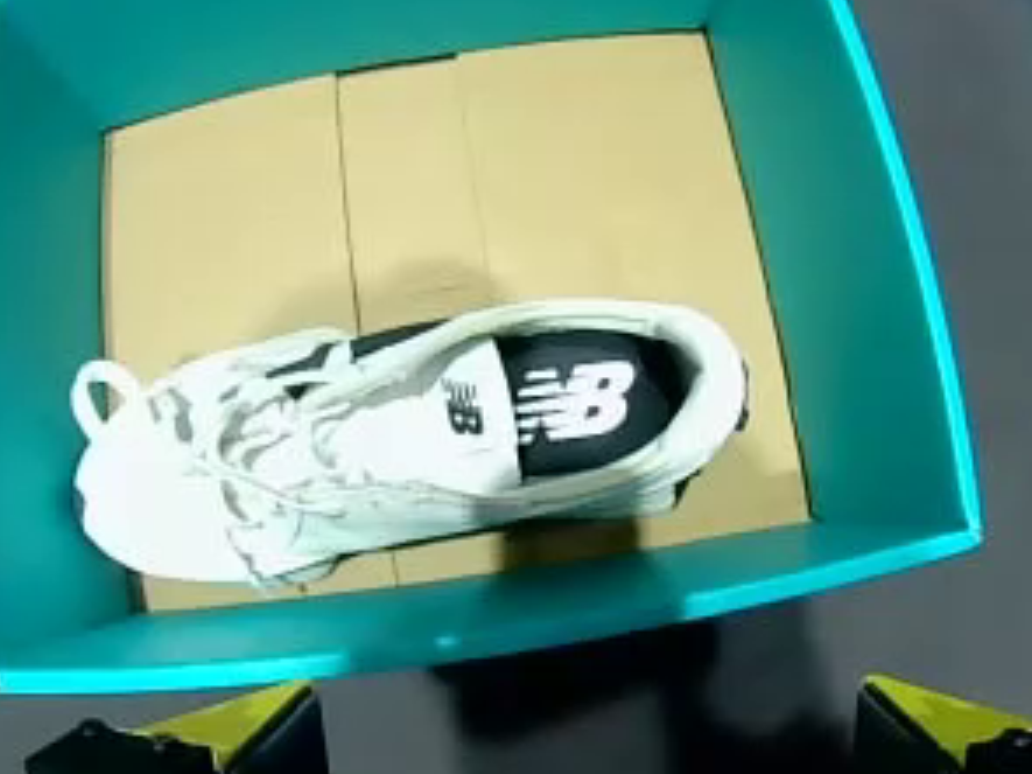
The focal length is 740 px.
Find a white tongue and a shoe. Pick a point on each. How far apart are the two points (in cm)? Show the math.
White tongue: at (439, 436), depth: about 25.8 cm
Shoe: at (274, 460), depth: about 26.2 cm
Gap in the image plane: about 6.6 cm
Depth gap = 26.2 - 25.8 = 0.4 cm
Straight-line distance = sqrt(gap in the image plane^2 + depth gap^2) = sqrt(6.6^2 + 0.4^2) = 6.6 cm
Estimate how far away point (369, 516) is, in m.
0.26
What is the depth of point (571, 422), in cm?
30.8
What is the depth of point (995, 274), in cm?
40.7
